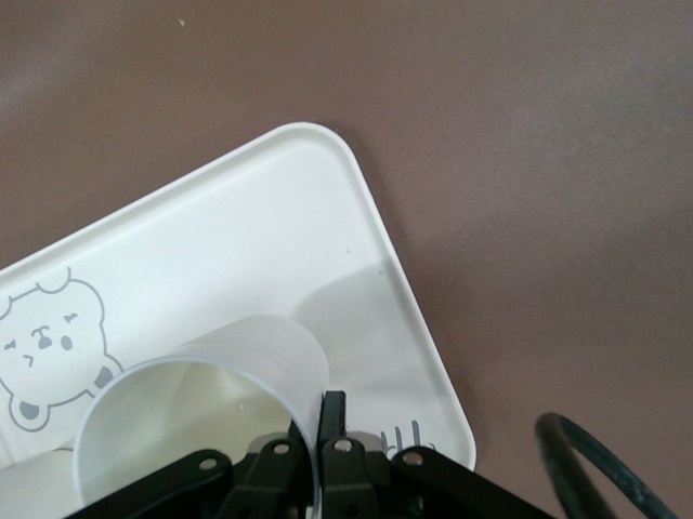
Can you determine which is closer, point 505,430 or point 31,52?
point 505,430

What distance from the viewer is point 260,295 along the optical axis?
246 millimetres

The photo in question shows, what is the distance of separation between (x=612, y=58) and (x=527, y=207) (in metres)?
0.084

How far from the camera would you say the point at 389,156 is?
0.231 m

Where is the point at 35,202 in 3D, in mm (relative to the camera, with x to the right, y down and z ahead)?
(-206, -38, 272)

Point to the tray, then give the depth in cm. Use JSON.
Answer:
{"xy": [272, 216], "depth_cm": 24.1}

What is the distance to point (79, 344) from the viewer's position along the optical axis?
0.271 metres

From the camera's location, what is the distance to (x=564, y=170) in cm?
21.6

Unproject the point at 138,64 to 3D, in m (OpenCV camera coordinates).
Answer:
(-0.129, -0.120, 0.253)

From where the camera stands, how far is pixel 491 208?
223mm

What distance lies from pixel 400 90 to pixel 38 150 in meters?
0.234

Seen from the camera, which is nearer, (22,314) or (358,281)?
(358,281)

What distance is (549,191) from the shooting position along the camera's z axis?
0.218 meters

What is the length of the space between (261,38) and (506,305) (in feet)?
0.670

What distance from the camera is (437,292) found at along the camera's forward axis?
0.231 meters

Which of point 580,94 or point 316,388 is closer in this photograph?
point 316,388

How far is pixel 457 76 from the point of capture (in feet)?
0.731

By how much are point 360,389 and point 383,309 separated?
0.048 metres
